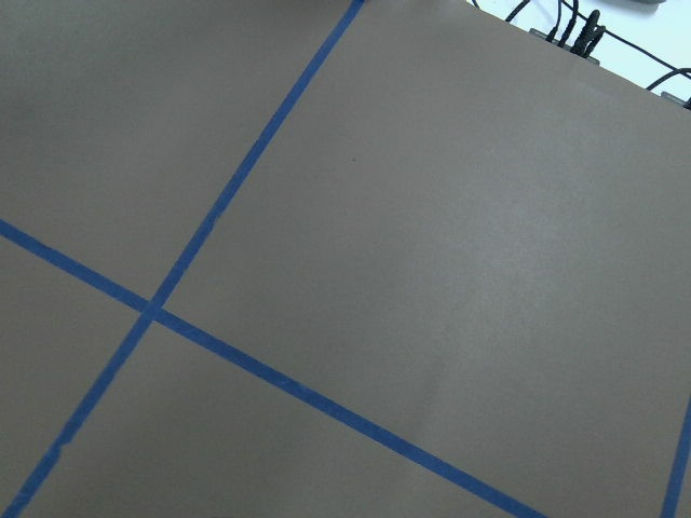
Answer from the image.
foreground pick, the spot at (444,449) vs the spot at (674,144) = the spot at (444,449)
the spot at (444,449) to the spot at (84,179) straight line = 0.34 metres
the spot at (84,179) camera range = 0.39 metres
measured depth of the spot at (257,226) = 0.39 metres
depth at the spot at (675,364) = 0.39 metres
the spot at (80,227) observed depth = 0.38 metres
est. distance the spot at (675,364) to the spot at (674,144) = 0.21 metres
